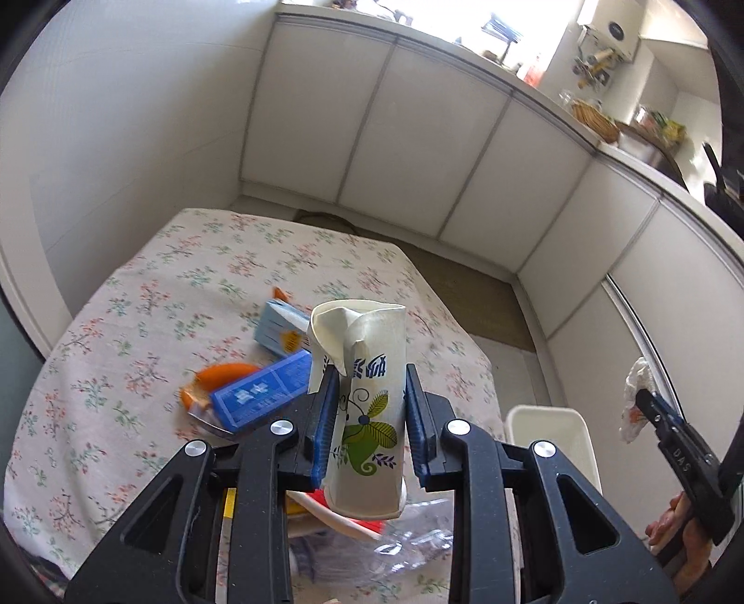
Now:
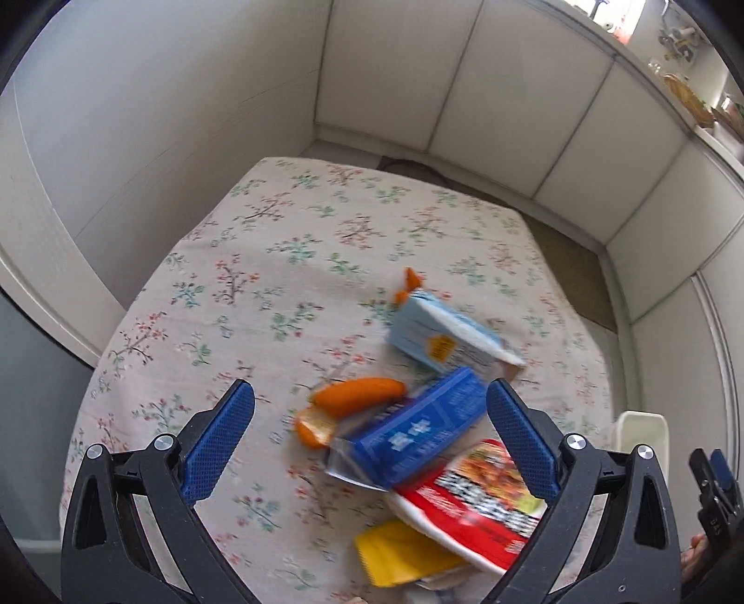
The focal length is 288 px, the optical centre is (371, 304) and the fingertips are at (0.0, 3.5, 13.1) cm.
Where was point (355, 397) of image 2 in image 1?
[223, 374]
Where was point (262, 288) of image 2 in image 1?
[171, 304]
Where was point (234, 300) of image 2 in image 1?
[151, 312]
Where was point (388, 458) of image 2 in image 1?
[235, 409]
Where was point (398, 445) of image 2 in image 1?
[242, 399]
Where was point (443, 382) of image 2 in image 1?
[283, 359]
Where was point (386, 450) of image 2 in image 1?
[233, 402]
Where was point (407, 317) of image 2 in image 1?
[265, 319]
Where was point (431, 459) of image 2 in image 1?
[268, 413]
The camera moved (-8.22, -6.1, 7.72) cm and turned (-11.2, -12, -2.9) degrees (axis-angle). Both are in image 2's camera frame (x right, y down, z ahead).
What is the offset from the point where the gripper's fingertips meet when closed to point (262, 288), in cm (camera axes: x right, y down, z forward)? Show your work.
Same point in image 1: (171, 304)
Lens distortion: noticeable, but triangulation still works here
Without the rotation = (171, 304) rotated by (11.2, 12, 2.9) degrees = (249, 242)
Shift in y = 242 - 288 = -46 px
Pixels from centre = 242 - 304 = -62 px
Depth = (focal length * move down - pixels from centre * move ahead) / shift = (288 * (-6.1) - (-62) * 7.72) / (-46) = (-1756.8 - (-478.64)) / (-46) = -1278.16 / (-46) = 27.8 cm
Right of the camera ~ -11.1 cm
Down from the camera ~ -1.6 cm
Offset = (right, down, depth) - fingertips = (-11.1, -1.6, 27.8) - (0.0, 3.5, 13.1) = (-11.1, -5.1, 14.7) cm
If I closed now, would that point be between the fingertips? no
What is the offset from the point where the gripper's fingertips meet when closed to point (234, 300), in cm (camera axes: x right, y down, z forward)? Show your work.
Same point in image 1: (151, 312)
Lens distortion: noticeable, but triangulation still works here
Without the rotation = (151, 312) rotated by (11.2, 12, 2.9) degrees = (233, 249)
Shift in y = 249 - 300 = -51 px
Pixels from centre = 249 - 304 = -55 px
Depth = (focal length * move down - pixels from centre * move ahead) / shift = (288 * (-6.1) - (-55) * 7.72) / (-51) = (-1756.8 - (-424.6)) / (-51) = -1332.2 / (-51) = 26.1 cm
Right of the camera ~ -13.5 cm
Down from the camera ~ -0.3 cm
Offset = (right, down, depth) - fingertips = (-13.5, -0.3, 26.1) - (0.0, 3.5, 13.1) = (-13.5, -3.8, 13.0) cm
If I closed now, would that point be between the fingertips? no
